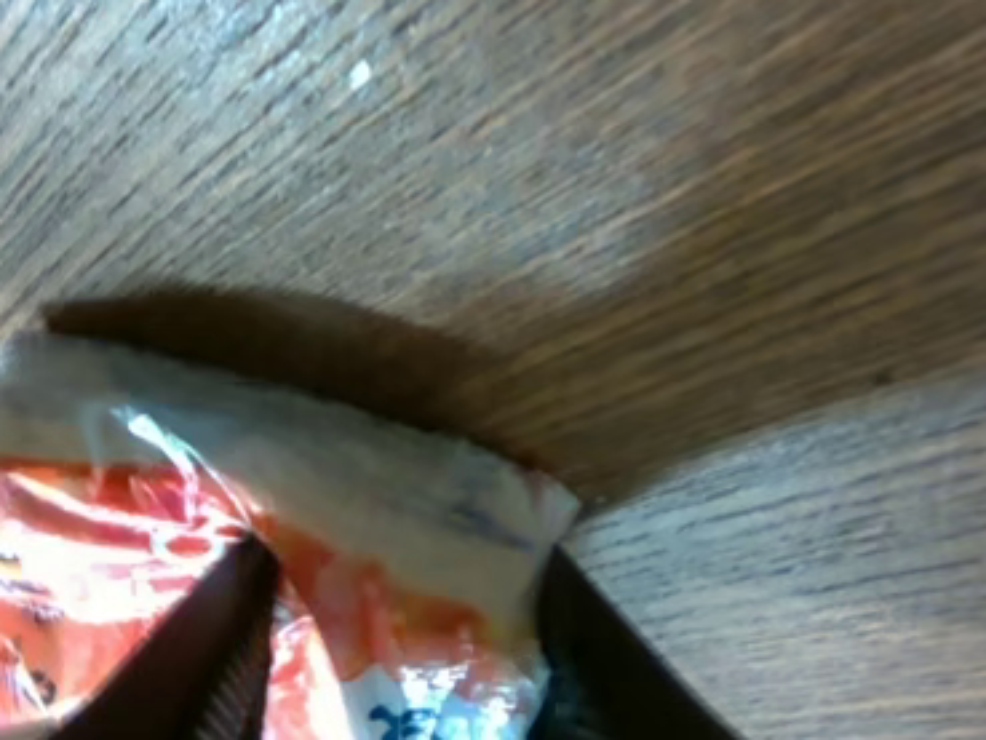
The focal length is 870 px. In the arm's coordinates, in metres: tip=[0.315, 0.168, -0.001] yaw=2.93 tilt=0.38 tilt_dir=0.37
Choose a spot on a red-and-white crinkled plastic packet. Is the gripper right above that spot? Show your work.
Red-and-white crinkled plastic packet: at (124, 455)
Where the gripper would land: (396, 579)
Offset right in the image ≈ -0.031 m
Offset up in the image ≈ 0.011 m
Image right, in the arm's axes = (cos(yaw), sin(yaw)) = (cos(2.93), sin(2.93)) = (-0.978, 0.210)
Image up, in the arm's axes = (-sin(yaw), cos(yaw)) = (-0.210, -0.978)
Move = offset right × image right + offset up × image up = -0.031 × (-0.978, 0.210) + 0.011 × (-0.210, -0.978) = (0.028, -0.017) m
Target = tip + move = (0.315, 0.168) + (0.028, -0.017) = (0.343, 0.151) m
Length of the move = √(0.028² + (-0.017)²) = 0.033 m
Lined up (within 0.02 m)? 0.033 ≥ 0.02, so no
